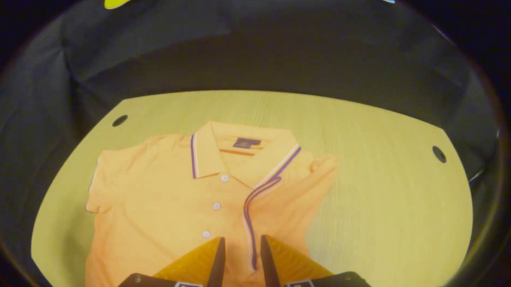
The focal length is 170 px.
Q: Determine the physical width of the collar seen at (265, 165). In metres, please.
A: 0.160 metres
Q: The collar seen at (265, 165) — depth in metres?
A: 0.252 metres
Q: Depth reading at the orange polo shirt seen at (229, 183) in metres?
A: 0.237 metres
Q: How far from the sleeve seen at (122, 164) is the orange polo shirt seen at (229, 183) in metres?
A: 0.210 metres
